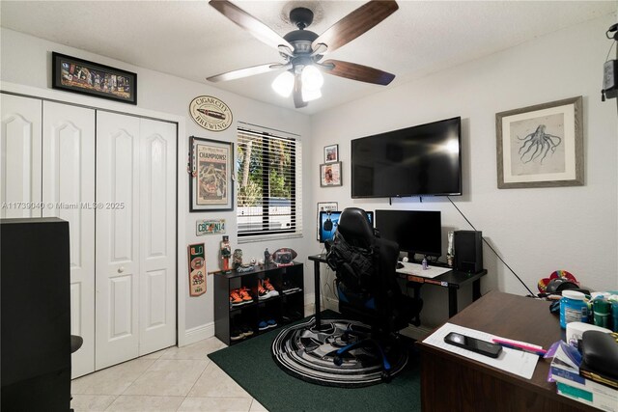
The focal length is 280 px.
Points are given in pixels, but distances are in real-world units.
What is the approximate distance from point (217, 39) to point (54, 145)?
145 centimetres

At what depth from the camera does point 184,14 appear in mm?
1791

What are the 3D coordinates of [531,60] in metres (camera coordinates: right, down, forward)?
(1.65, -1.08, 2.10)

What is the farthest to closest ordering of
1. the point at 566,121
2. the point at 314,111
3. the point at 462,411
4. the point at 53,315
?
1. the point at 314,111
2. the point at 566,121
3. the point at 462,411
4. the point at 53,315

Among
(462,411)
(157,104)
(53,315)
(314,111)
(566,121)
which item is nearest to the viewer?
(53,315)

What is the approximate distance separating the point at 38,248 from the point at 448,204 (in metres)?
2.69

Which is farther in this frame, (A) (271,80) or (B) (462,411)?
(A) (271,80)

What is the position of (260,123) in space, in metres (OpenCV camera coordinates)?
(-0.57, -0.98, 3.33)

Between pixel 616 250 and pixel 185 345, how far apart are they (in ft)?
11.2

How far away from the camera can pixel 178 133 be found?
107 inches

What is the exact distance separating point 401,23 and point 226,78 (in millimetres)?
1225

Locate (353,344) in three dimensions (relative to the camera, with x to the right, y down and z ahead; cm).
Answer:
(37, 115, 234)

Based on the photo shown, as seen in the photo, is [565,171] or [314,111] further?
[314,111]

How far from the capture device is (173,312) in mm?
2688

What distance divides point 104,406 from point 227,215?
176cm

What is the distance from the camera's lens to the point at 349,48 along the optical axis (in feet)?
7.19

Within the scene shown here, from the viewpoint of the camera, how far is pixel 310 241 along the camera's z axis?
381cm

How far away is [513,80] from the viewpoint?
2.19m

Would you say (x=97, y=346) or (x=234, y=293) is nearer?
(x=97, y=346)

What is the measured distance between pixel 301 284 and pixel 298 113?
7.15 feet

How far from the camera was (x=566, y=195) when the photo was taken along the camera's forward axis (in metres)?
1.97

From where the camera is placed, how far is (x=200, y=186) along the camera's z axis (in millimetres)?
2828

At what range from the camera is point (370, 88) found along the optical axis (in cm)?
296
